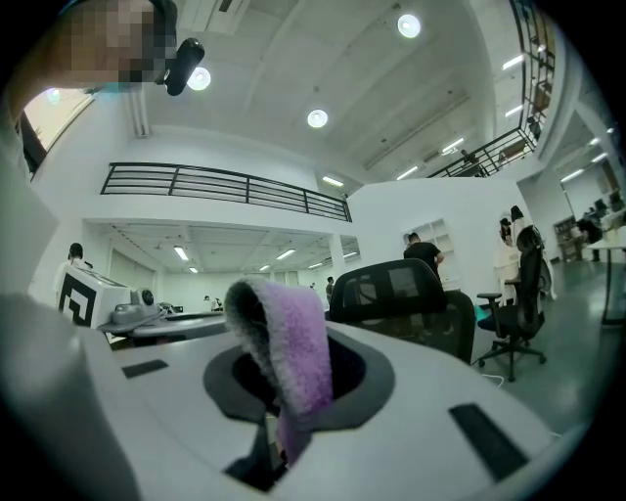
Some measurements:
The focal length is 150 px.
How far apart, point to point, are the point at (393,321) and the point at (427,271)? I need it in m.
0.17 m
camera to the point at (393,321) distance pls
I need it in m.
0.36 m
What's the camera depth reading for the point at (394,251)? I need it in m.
2.98 m
